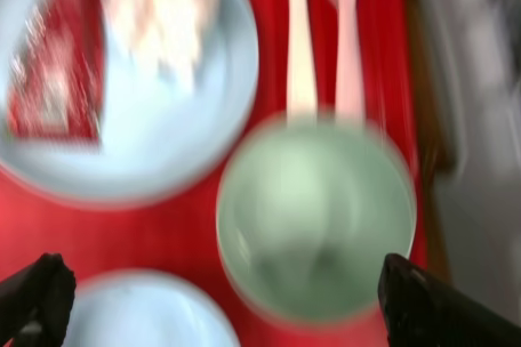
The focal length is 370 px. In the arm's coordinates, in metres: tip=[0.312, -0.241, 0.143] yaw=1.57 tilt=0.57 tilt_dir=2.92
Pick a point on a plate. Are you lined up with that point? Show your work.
Plate: pixel (171, 131)
Spot straight below the gripper: (193, 216)
Gap right in the image ≈ -0.015 m
Gap up in the image ≈ 0.054 m
Image right, in the arm's axes = (cos(yaw), sin(yaw)) = (cos(1.57), sin(1.57)) = (0.001, 1.000)
Image up, in the arm's axes = (-sin(yaw), cos(yaw)) = (-1.000, 0.001)
Move = gap right × image right + gap up × image up = -0.015 × (0.001, 1.000) + 0.054 × (-1.000, 0.001) = (-0.054, -0.015) m
Target = tip + move = (0.312, -0.241) + (-0.054, -0.015) = (0.258, -0.256) m
Distance to move = √((-0.054)² + (-0.015)²) = 0.056 m
Lined up (within 0.02 m)? 0.056 ≥ 0.02, so no
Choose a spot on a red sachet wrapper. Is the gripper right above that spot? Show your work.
Red sachet wrapper: pixel (57, 91)
Spot straight below the gripper: (193, 216)
Gap right in the image ≈ -0.085 m
Gap up in the image ≈ 0.075 m
Image right, in the arm's axes = (cos(yaw), sin(yaw)) = (cos(1.57), sin(1.57)) = (0.001, 1.000)
Image up, in the arm's axes = (-sin(yaw), cos(yaw)) = (-1.000, 0.001)
Move = gap right × image right + gap up × image up = -0.085 × (0.001, 1.000) + 0.075 × (-1.000, 0.001) = (-0.075, -0.085) m
Target = tip + move = (0.312, -0.241) + (-0.075, -0.085) = (0.237, -0.326) m
Distance to move = √((-0.075)² + (-0.085)²) = 0.113 m
Lined up (within 0.02 m)? 0.113 ≥ 0.02, so no
